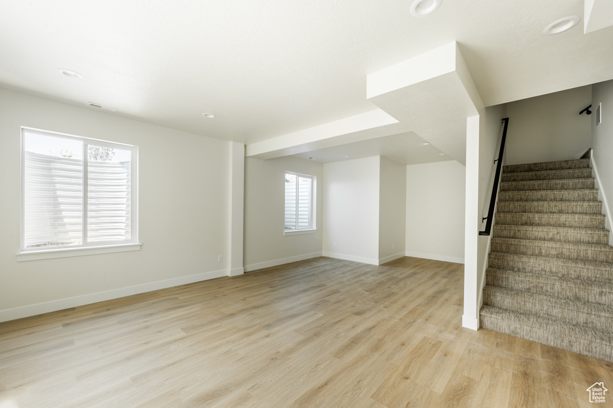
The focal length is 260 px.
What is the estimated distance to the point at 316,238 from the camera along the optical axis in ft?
22.8

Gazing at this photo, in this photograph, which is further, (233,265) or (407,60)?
(233,265)

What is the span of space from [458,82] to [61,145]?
458 cm

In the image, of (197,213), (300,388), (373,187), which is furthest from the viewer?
(373,187)

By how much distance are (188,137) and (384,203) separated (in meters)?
4.40

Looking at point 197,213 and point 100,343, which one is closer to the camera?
point 100,343

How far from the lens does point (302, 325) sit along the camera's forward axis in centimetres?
290

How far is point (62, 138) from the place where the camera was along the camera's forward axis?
3371 millimetres

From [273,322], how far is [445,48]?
10.1 feet

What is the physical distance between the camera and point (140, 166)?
3.92 m

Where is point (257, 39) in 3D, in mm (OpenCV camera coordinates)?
(-370, -1247, 1970)

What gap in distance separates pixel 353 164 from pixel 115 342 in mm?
5514

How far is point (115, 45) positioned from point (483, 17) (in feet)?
8.79

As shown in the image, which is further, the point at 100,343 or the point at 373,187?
the point at 373,187

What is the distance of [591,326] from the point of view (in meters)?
2.43

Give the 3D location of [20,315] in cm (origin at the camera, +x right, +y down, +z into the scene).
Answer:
(-331, 129, 301)

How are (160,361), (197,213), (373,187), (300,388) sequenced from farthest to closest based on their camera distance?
(373,187), (197,213), (160,361), (300,388)

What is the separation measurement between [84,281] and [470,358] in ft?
14.9

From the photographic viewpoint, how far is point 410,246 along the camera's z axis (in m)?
7.01

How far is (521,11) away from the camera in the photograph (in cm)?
161

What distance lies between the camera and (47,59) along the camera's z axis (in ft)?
7.50

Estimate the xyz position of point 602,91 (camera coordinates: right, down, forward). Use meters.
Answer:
(3.89, -1.48, 3.41)

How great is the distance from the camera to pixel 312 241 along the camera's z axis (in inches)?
269
